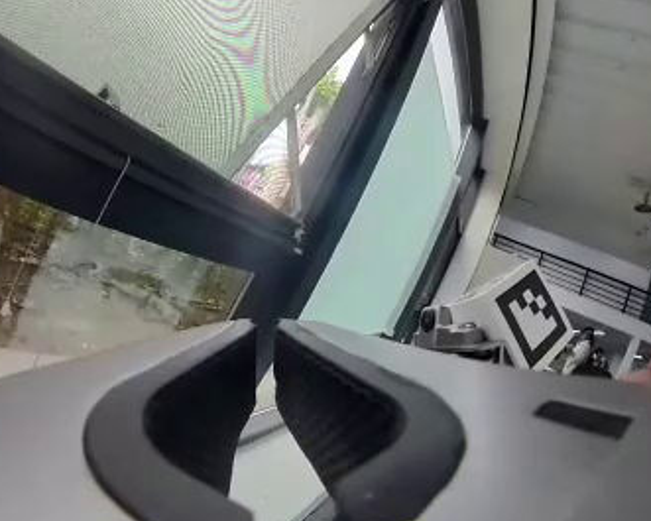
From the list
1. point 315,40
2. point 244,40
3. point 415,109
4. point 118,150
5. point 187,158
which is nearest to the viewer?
point 118,150

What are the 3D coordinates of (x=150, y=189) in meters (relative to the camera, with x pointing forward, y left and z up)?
(0.312, 0.211, 0.078)

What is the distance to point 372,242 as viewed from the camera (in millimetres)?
1263

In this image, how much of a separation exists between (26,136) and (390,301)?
1991 millimetres

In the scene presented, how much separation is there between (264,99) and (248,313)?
542 millimetres

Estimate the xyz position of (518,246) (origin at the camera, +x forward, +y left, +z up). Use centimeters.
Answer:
(442.1, -298.4, 8.5)

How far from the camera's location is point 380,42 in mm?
655

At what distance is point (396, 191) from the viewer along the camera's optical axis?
49.15 inches

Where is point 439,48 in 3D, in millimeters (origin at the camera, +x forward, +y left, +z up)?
(1202, -612, 993)

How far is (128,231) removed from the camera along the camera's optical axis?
319 mm

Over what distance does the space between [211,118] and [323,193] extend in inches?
13.10

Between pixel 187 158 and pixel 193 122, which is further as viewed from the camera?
pixel 193 122

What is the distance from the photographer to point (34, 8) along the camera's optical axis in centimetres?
22.3

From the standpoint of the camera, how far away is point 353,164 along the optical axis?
0.641 meters

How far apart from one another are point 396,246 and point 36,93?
1549 mm

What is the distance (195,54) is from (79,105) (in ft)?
1.329

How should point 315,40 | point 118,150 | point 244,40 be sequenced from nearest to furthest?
point 118,150
point 244,40
point 315,40

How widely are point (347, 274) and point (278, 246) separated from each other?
614 mm

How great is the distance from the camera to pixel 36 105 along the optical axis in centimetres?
16.4

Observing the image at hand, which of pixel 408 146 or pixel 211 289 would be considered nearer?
pixel 211 289

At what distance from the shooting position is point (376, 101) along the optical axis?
2.080 feet

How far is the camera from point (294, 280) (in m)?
0.659
